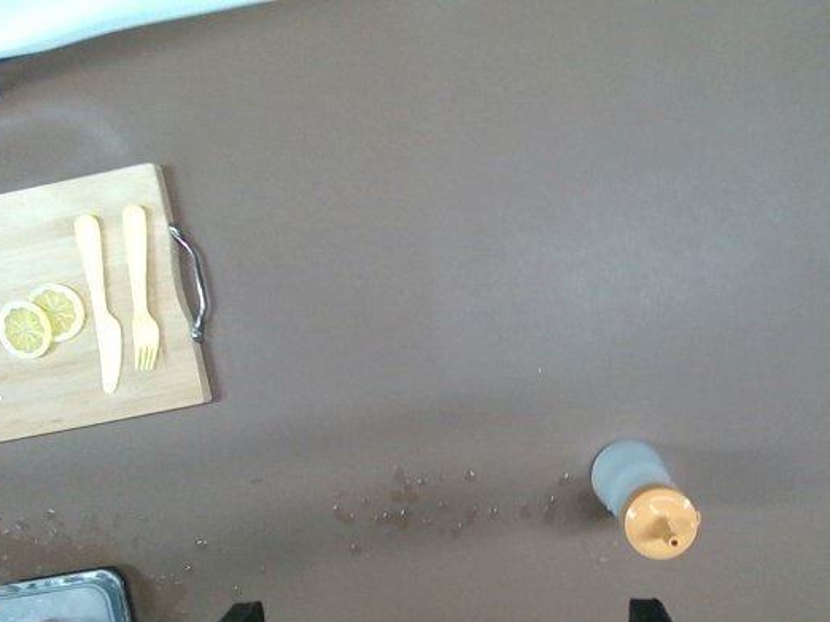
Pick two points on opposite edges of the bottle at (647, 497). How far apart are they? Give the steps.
Real span ≈ 5.0 cm
Endpoints: (618, 518), (672, 480)
Apparent span = sqrt((672 - 618)^2 + (518 - 480)^2) = 66 px
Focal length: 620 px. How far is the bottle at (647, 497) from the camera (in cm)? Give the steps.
Distance = focal length * real span / apparent span = 620 * 5.0 / 66 = 47.0 cm
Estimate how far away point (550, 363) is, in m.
0.602
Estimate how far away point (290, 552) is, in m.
0.634
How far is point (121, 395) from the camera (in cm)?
61.3
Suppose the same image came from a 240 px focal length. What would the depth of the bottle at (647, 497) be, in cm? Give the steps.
Distance = focal length * real span / apparent span = 240 * 5.0 / 66 = 18.2 cm
